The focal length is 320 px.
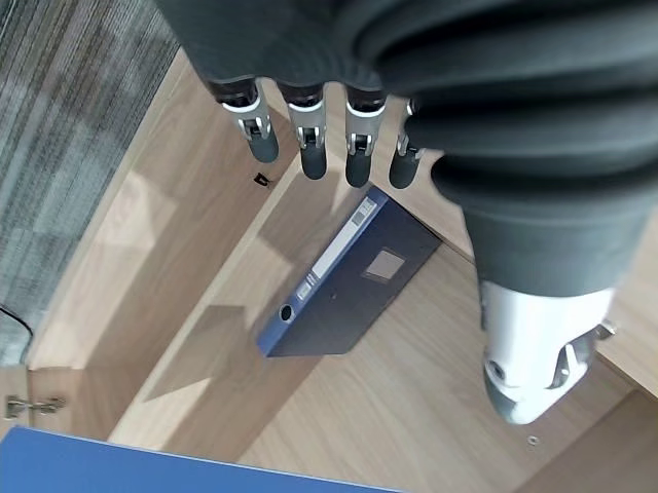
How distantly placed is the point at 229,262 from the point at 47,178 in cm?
46.9

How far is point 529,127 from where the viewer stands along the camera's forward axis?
1.80 inches

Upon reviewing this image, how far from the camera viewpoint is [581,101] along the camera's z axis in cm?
4.3

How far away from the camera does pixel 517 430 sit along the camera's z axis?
1.634 ft

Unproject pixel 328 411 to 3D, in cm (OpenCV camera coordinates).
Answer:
(-1.7, 30.8, 68.3)

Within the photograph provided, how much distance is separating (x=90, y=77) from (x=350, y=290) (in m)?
0.561

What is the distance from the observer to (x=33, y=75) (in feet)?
1.653

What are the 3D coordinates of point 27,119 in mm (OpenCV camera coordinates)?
(-510, -240, 533)

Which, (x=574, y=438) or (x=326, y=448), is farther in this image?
(x=326, y=448)

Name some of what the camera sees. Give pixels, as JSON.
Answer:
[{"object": "dark blue binder", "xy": [351, 273]}]

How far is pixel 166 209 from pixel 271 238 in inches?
16.58

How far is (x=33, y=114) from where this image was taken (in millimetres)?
533

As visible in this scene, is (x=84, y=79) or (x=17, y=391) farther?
(x=17, y=391)

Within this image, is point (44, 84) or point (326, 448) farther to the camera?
point (326, 448)

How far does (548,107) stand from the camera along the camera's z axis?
1.75 inches

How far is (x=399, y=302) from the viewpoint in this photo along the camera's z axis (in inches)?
24.89

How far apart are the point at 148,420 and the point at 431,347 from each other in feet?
1.559

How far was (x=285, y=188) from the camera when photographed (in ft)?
1.218
